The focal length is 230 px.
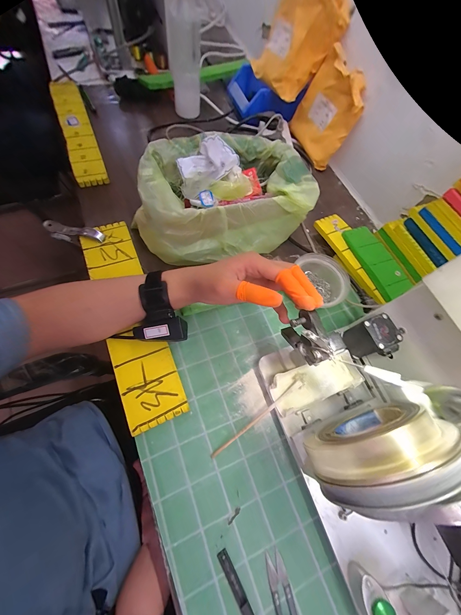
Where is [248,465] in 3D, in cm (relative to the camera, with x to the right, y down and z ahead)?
(2.5, 21.2, 31.5)

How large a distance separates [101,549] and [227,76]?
105.9 centimetres

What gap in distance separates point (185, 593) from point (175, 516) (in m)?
0.070

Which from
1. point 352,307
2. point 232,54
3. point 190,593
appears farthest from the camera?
point 232,54

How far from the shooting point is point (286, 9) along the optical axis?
0.461 metres

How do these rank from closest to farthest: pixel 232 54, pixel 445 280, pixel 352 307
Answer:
pixel 445 280 → pixel 352 307 → pixel 232 54

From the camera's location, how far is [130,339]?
34.2 cm

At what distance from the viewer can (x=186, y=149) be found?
1.277 ft

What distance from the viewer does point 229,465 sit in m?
0.312

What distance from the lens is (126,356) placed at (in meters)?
0.338

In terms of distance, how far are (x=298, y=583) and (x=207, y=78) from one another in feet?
3.275

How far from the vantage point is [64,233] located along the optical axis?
16.86 inches

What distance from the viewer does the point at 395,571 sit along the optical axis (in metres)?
0.275

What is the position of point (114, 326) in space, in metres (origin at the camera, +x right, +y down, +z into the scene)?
(-0.158, 0.026, 0.318)

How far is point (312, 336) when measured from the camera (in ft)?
0.860

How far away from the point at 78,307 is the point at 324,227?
44.0 centimetres

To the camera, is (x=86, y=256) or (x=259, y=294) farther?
(x=86, y=256)

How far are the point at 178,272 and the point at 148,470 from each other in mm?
257

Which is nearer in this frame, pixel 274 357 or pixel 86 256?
pixel 274 357

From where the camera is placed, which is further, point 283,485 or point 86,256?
point 86,256

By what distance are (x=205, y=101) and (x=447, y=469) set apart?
2.488 ft

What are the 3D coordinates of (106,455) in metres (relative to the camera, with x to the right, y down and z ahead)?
(-0.196, 0.234, 0.371)

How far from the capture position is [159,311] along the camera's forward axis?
1.062 ft
